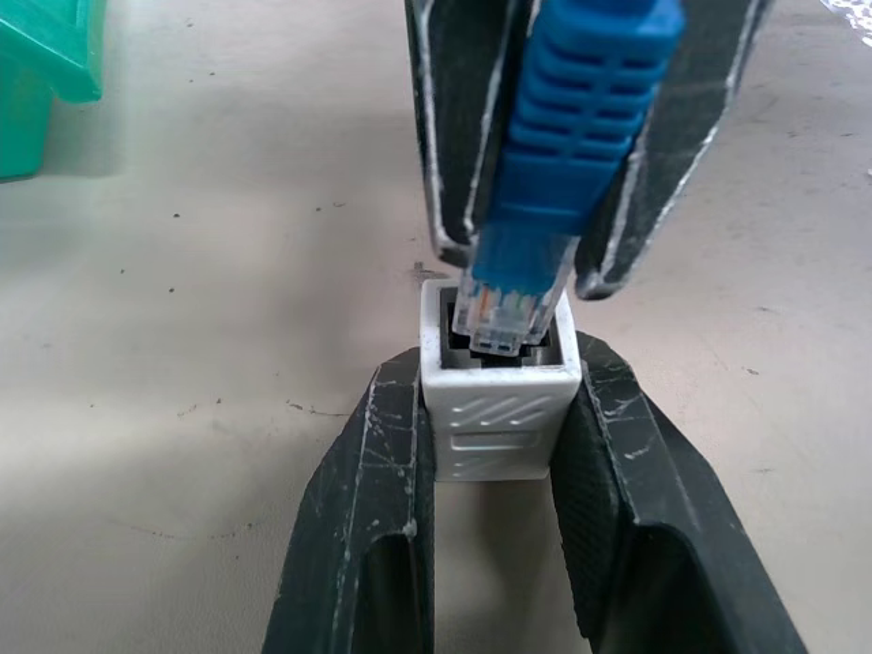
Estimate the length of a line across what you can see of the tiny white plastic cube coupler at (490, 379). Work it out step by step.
Real size: about 2.1 cm
Endpoints: (420, 379), (581, 379)
Size in pixels = 581 - 420 = 161 px
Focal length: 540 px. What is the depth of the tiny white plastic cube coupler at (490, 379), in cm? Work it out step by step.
Distance = focal length * real size / size in pixels = 540 * 2.1 / 161 = 7.0 cm
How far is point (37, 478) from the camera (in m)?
0.092
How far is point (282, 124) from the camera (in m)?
0.144
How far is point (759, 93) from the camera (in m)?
0.156
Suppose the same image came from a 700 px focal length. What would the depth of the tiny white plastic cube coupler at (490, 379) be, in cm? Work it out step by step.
Distance = focal length * real size / size in pixels = 700 * 2.1 / 161 = 9.1 cm
